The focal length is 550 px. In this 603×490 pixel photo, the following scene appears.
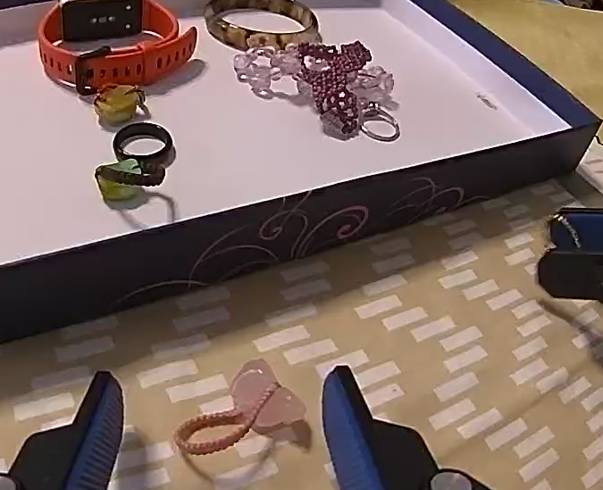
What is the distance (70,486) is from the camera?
0.250 feet

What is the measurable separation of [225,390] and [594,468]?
0.119m

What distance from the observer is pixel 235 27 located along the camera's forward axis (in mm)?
260

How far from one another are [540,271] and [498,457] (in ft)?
0.225

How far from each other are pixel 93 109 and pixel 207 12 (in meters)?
0.097

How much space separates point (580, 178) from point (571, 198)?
0.023 m

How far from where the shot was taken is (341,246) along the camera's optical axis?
18.9cm

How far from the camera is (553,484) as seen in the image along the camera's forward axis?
14.1 cm

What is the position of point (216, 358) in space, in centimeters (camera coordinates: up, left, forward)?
(-3.2, 2.3, 15.0)

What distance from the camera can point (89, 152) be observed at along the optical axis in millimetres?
193

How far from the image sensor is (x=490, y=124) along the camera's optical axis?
0.268m

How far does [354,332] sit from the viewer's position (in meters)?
0.165

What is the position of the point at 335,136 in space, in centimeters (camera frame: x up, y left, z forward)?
(4.6, -1.5, 22.9)

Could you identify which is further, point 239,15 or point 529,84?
point 239,15

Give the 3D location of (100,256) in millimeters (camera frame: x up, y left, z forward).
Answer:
(-3, 49, 129)

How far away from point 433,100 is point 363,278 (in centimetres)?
13.1

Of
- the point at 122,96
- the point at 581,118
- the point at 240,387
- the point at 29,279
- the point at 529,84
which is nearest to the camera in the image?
the point at 29,279

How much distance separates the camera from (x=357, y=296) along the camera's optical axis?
0.575 ft

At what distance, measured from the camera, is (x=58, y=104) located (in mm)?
209

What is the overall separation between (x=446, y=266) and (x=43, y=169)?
0.490 ft

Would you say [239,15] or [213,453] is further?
[239,15]

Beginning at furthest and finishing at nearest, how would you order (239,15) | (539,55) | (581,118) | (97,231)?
(539,55) → (239,15) → (581,118) → (97,231)

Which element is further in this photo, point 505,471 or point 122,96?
point 122,96
